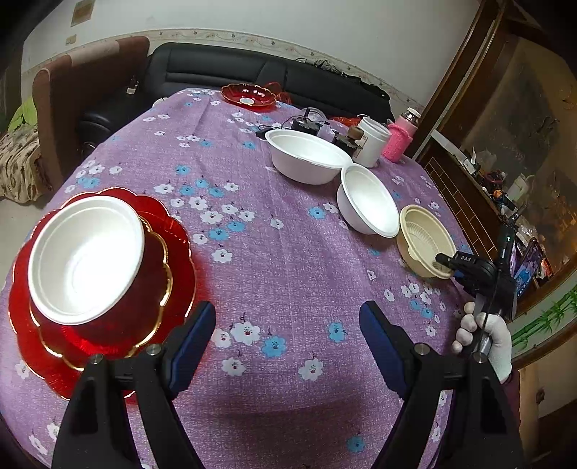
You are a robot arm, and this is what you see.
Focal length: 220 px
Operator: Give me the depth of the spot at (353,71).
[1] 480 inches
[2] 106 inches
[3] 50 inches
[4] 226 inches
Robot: 3
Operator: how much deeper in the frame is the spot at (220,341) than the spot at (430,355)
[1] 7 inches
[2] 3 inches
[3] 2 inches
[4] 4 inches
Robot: 4
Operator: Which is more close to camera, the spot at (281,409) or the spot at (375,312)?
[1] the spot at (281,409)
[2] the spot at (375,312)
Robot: 2
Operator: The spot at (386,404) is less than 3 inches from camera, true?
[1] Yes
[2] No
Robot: 2
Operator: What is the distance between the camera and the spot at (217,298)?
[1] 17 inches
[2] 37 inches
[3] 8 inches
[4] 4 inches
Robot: 3
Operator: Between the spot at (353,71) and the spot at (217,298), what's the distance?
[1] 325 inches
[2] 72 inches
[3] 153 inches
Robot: 2
